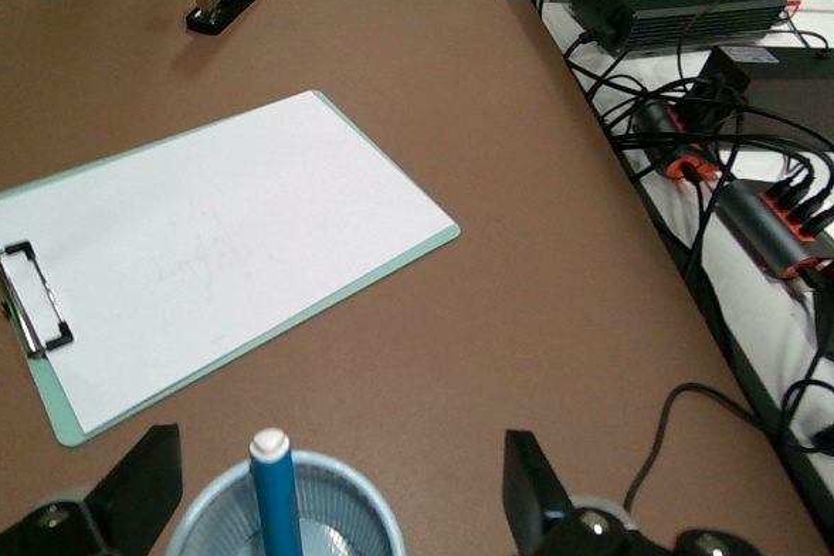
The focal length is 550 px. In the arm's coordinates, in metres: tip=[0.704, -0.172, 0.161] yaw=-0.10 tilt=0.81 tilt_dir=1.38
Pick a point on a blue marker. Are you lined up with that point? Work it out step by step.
Blue marker: pixel (271, 502)
Going straight down, the gripper lands at: (336, 538)
Gap right in the picture ≈ -0.026 m
Gap up in the picture ≈ -0.001 m
Picture right, in the arm's axes = (cos(yaw), sin(yaw)) = (cos(-0.10), sin(-0.10)) = (0.995, -0.100)
Picture up, in the arm's axes = (-sin(yaw), cos(yaw)) = (0.100, 0.995)
Move = gap right * picture right + gap up * picture up = -0.026 * (0.995, -0.100) + (-0.001) * (0.100, 0.995) = (-0.026, 0.002) m
New position = tip + move = (0.704, -0.172) + (-0.026, 0.002) = (0.678, -0.170) m
Length of the move = sqrt((-0.026)^2 + 0.002^2) = 0.026 m
Lined up (within 0.02 m)? 0.026 >= 0.02, so no
